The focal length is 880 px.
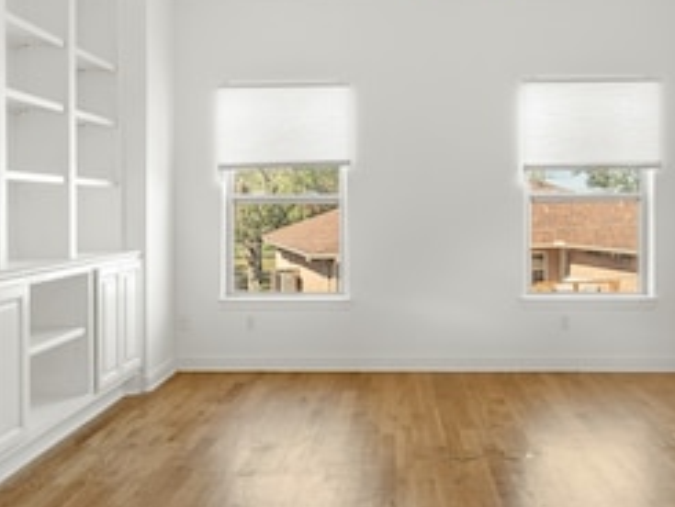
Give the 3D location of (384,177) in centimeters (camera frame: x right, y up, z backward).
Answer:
(36, 58, -663)

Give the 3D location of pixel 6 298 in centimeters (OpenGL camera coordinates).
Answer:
(-147, -19, -397)

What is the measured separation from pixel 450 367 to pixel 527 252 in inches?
41.0

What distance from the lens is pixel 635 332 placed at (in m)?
6.62

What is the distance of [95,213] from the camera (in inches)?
235

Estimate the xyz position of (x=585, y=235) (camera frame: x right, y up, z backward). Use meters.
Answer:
(1.89, 0.15, -6.71)

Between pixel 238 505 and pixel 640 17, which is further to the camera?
pixel 640 17

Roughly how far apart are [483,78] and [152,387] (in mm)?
3266

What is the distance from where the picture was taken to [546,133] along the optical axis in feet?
21.5

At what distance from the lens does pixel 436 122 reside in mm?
6595

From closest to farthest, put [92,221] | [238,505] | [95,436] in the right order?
[238,505], [95,436], [92,221]

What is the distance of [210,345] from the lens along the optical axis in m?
6.77

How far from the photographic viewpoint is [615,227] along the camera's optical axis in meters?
6.70

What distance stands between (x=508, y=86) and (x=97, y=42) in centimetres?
297

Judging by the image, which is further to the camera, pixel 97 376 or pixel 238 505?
pixel 97 376

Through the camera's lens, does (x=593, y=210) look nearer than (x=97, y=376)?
No

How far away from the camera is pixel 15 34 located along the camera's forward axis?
187 inches

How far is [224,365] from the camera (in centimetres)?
676

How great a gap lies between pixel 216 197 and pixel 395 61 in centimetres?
170

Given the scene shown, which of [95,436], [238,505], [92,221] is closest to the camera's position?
[238,505]

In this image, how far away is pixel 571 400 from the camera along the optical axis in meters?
5.70

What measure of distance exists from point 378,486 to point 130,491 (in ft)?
3.58

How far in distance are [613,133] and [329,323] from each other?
2.56 m
